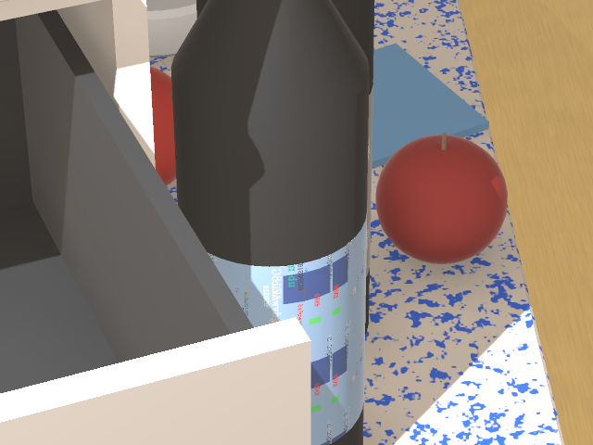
> Let me know the depth of the spot at pixel 26,181. In m, please. Round it. Tell me briefly.
Estimated at 0.96m.
> how far is it the spot at pixel 269,103 to the spot at pixel 315,389
In m, please. Round it. Tell me briefly.
Around 0.16m.
> From the camera's point of view, which is nearer: the spot at pixel 315,389 or the spot at pixel 378,107? Answer in a sentence.
I'd say the spot at pixel 315,389.
> What is the depth value of the spot at pixel 462,300 (m)? Round it. Tell me briefly.
1.20m.
> I want to know how far the spot at pixel 323,400 is from the camera. In m, please. Round it. Answer in a sentence.
That's 1.02m.
> Work out which of the spot at pixel 269,103 and the spot at pixel 418,130 is closer to the camera. Answer in a sentence.
The spot at pixel 269,103 is closest.
